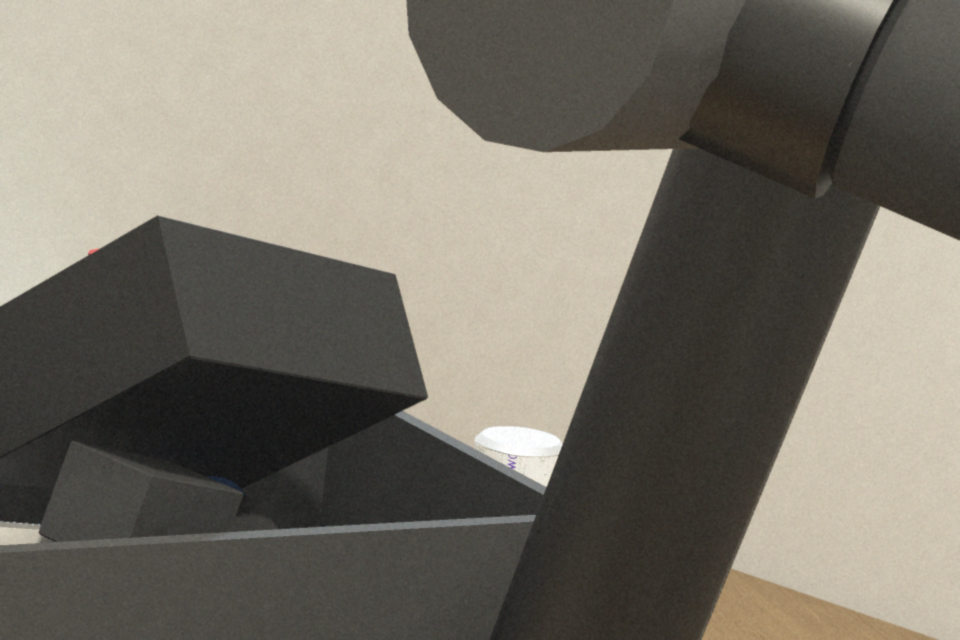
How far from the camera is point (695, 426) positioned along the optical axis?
2.429 feet

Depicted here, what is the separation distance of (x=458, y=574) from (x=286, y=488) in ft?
0.843

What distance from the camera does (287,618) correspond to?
94.1 cm

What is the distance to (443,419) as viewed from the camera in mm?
5153

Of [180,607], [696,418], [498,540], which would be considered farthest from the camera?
[498,540]

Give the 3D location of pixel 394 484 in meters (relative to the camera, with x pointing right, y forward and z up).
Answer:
(-0.045, 1.164, -0.086)

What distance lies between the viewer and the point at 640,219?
4.743 m

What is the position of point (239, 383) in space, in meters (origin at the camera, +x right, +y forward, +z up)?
(-0.107, 0.989, -0.028)

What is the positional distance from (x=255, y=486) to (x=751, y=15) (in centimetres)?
67.0

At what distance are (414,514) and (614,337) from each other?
16.11 inches

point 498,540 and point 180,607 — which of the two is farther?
point 498,540

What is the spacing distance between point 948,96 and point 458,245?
4507mm

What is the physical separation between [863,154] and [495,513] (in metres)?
0.511

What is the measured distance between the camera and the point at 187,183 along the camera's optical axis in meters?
5.673

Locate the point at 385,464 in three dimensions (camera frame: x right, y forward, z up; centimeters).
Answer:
(-5.0, 117.2, -7.6)

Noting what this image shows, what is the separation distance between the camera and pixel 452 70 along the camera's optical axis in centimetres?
61.6

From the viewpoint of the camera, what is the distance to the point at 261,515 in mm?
1068

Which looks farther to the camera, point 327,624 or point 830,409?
point 830,409

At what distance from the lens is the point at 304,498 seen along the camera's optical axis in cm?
122.7

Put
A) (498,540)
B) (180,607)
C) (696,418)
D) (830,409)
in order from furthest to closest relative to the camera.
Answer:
(830,409), (498,540), (180,607), (696,418)

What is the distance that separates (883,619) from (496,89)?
3.950 meters

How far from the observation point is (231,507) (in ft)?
3.345

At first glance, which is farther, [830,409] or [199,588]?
[830,409]
